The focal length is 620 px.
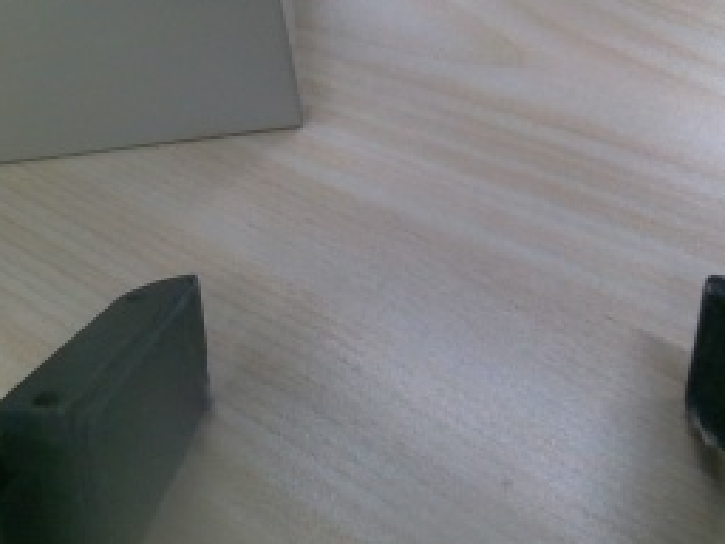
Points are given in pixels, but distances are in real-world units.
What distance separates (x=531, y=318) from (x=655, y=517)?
0.038 meters

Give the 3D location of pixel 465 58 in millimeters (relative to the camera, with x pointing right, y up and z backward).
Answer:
(25, 51, -145)

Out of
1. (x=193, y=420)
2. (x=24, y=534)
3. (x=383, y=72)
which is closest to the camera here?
(x=24, y=534)

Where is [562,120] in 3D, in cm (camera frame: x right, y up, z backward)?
(4.5, 3.4, -13.5)

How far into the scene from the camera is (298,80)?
0.132 m

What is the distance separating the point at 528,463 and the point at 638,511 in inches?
0.73

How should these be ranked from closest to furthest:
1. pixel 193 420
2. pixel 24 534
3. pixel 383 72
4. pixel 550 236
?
pixel 24 534 → pixel 193 420 → pixel 550 236 → pixel 383 72

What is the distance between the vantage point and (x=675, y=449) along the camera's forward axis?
0.329 feet

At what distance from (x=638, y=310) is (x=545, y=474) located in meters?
0.036

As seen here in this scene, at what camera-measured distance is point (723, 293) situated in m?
0.081

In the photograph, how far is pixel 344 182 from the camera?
0.427ft

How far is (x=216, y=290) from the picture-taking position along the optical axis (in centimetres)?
12.0

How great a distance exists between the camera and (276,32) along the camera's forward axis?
0.119 meters

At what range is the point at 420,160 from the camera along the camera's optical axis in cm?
13.2

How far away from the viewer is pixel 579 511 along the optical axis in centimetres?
9.7

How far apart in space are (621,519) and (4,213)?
132 millimetres

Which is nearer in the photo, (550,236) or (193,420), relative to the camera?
(193,420)

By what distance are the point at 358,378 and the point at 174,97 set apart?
69 mm

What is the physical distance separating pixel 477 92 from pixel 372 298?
5.7cm

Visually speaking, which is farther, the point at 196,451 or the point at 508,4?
the point at 508,4

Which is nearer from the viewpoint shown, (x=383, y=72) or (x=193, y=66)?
(x=193, y=66)

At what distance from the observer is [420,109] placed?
0.138m

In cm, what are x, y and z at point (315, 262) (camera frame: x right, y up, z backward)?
(-0.9, 0.2, -12.1)
